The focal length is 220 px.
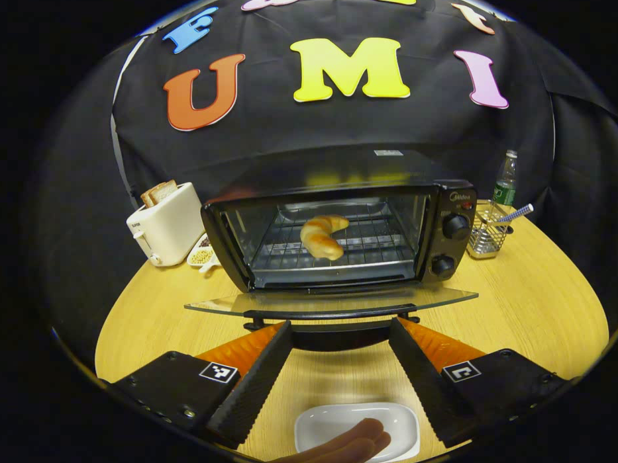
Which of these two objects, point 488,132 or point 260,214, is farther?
point 488,132

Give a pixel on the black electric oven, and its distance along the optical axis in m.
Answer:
[453, 202], 0.183 m

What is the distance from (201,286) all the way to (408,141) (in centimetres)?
65.8

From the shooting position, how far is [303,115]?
0.502 metres

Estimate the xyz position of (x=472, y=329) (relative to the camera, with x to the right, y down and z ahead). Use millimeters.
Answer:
(208, 151, 187)

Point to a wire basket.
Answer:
[487,232]

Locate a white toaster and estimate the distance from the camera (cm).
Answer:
(165, 221), 39.5 cm

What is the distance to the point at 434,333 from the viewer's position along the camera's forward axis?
103 mm

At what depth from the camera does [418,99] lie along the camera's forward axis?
43.1cm

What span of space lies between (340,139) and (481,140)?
457 mm

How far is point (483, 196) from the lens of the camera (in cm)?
53.8

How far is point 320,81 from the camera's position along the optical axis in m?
0.444

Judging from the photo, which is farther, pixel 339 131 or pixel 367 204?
pixel 339 131

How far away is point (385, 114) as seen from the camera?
0.474 meters

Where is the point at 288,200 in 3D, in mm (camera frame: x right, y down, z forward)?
(-21, -35, 207)

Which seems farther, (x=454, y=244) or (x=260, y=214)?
(x=260, y=214)

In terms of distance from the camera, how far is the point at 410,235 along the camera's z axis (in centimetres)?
27.5

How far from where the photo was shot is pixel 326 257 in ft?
0.904

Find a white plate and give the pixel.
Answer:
[324,424]

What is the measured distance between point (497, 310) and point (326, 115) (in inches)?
24.51

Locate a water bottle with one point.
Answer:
(503, 179)

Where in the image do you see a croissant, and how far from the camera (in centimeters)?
(322, 235), 28.3 centimeters

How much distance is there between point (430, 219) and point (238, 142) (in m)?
0.564
